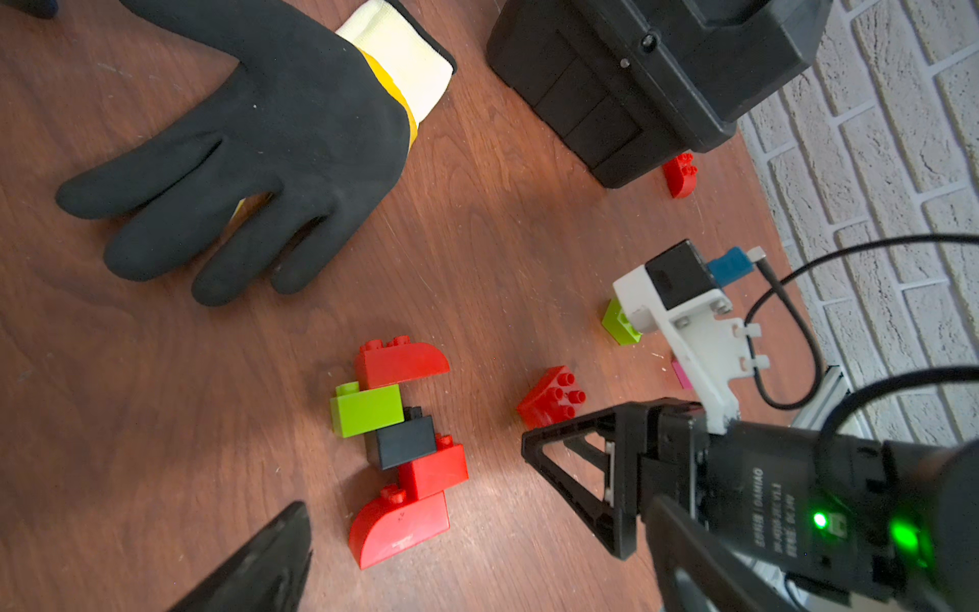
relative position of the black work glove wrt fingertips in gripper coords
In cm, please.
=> Move the gripper 10.8 centimeters to the left, 8.7 centimeters up and 17.0 centimeters forward.
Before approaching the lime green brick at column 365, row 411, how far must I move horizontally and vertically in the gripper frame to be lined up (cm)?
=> The in-plane displacement from the gripper axis to the lime green brick at column 365, row 411 amounts to 5.9 centimeters to the left and 3.2 centimeters down.
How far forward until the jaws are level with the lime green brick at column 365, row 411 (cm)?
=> Estimated 7.3 centimeters.
